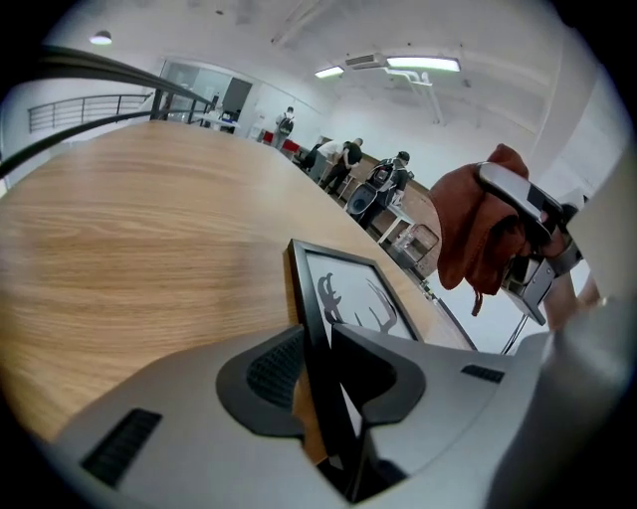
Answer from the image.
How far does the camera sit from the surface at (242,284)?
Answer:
4.8 inches
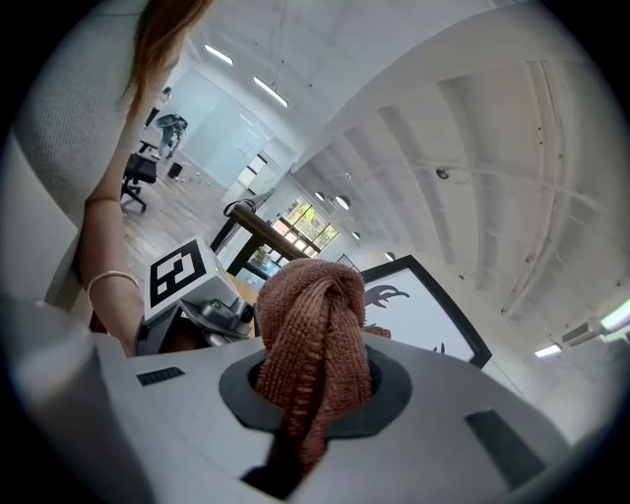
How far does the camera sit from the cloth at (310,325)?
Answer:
2.6 inches
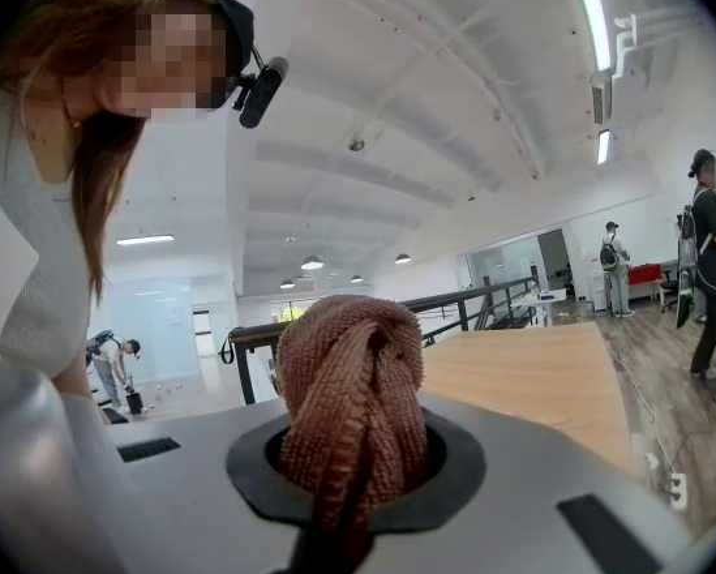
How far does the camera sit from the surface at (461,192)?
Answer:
187.1 inches
